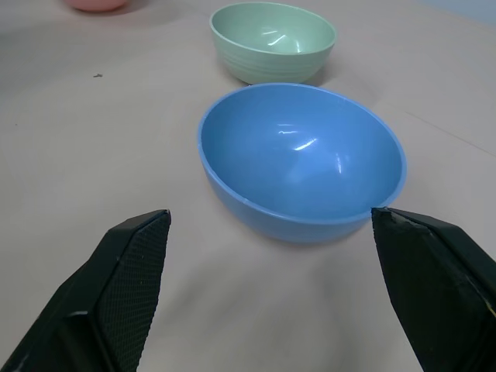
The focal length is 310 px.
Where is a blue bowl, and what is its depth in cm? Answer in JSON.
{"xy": [298, 159], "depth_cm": 23.9}
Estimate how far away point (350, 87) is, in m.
0.335
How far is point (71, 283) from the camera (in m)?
0.062
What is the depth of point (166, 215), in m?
0.099
